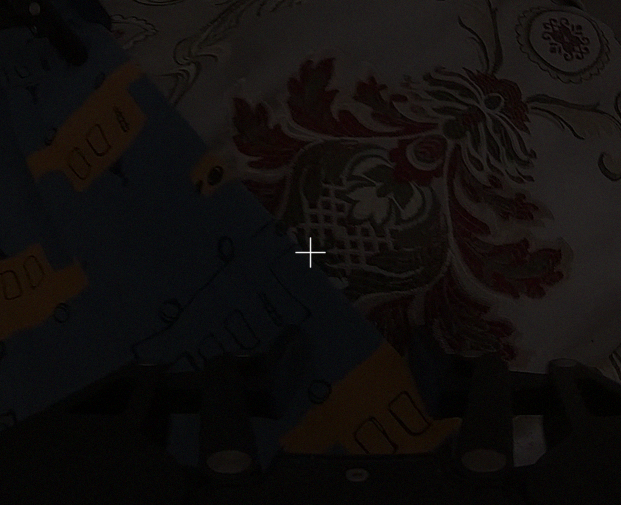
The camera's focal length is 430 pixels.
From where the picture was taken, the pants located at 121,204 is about 0.19 m away.
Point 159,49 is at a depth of 0.21 m.
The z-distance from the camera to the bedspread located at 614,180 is 0.19 m.
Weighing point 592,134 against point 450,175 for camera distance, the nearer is point 450,175.
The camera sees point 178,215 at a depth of 0.19 m.
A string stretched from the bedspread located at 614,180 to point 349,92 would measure 0.15 m.
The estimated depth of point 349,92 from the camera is 0.20 m.
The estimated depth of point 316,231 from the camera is 0.18 m.
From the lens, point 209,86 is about 0.19 m away.
